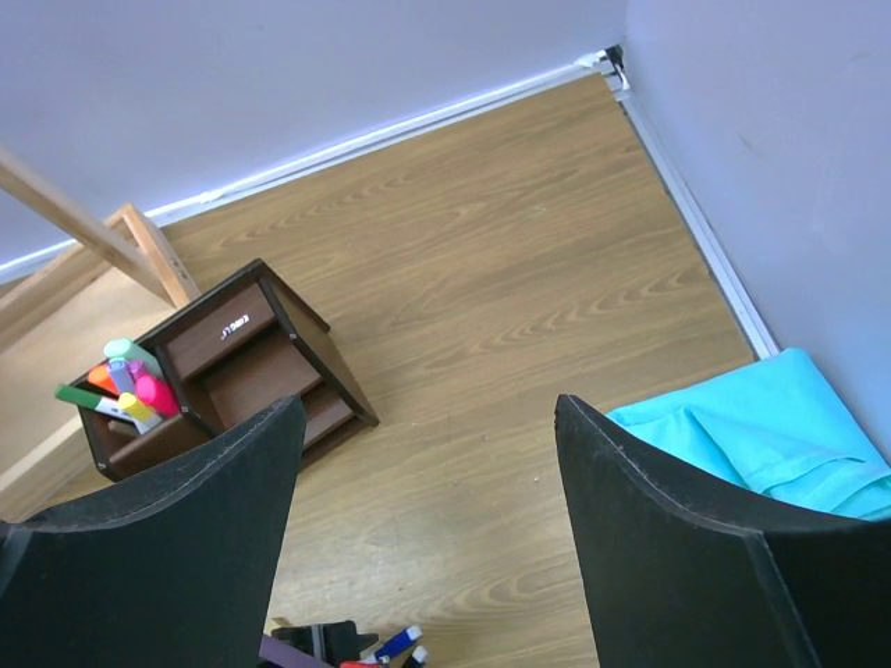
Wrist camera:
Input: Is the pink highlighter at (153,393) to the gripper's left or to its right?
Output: Left.
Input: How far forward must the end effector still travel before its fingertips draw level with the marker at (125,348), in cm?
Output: 18.2 cm.
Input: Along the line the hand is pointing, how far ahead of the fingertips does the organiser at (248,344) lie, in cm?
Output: 22.5 cm.
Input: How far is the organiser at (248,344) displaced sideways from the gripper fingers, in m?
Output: 0.169 m left.
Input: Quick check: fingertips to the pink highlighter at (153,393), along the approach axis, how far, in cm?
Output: 15.2 cm.
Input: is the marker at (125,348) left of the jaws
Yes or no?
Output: Yes.
